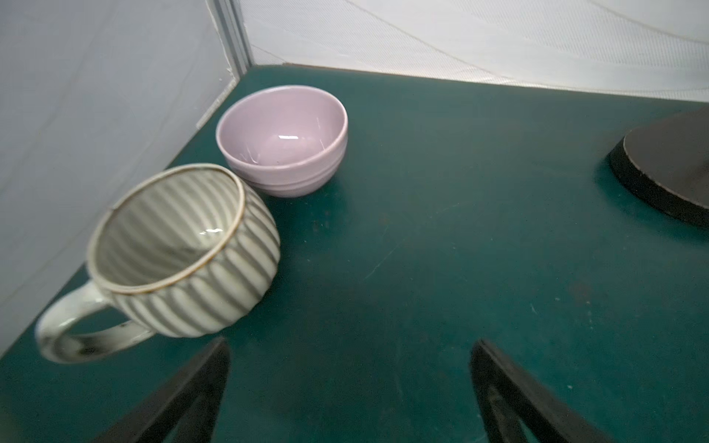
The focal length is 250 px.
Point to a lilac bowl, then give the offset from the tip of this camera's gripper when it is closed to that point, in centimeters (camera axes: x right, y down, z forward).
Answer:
(284, 142), offset (-7.2, -12.3, 17.3)

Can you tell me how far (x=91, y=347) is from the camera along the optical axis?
0.446 ft

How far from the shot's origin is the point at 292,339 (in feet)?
0.57

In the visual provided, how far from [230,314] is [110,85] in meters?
0.28

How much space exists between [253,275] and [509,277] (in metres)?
0.19

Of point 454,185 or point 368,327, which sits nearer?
point 368,327

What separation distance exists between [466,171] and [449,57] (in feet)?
0.68

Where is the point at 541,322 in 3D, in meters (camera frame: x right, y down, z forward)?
(0.134, 0.071, 0.175)

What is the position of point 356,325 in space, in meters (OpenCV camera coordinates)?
(0.004, 0.074, 0.177)

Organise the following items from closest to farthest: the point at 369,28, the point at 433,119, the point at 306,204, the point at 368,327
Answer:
the point at 368,327, the point at 306,204, the point at 433,119, the point at 369,28

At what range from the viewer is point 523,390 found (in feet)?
0.23

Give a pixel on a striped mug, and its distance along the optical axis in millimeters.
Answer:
(184, 253), 186 millimeters

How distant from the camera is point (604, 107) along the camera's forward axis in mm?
321

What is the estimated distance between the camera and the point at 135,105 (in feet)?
0.93

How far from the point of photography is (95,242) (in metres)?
0.14

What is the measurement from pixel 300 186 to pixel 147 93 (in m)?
0.25

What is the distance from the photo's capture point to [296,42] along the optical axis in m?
0.39

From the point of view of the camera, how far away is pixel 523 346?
0.17m

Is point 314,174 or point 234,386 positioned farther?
point 314,174
